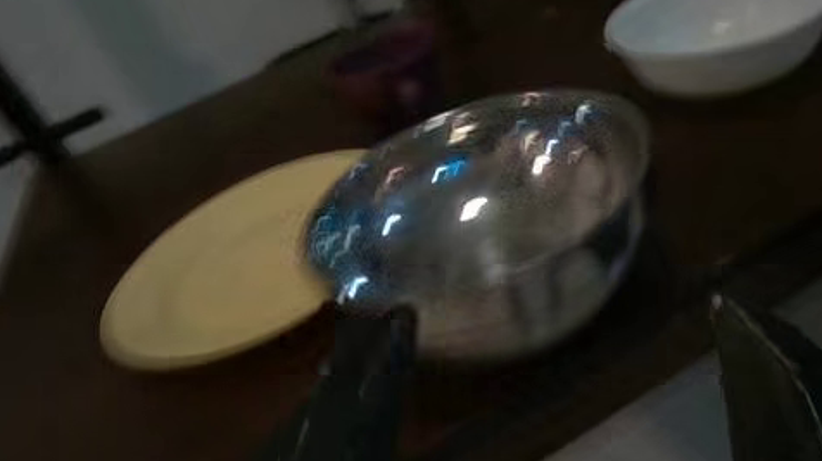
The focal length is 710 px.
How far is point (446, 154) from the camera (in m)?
0.409
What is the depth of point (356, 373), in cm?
8.3
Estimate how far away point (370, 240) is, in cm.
39.2
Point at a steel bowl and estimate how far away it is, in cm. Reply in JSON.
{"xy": [493, 211], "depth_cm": 39.1}
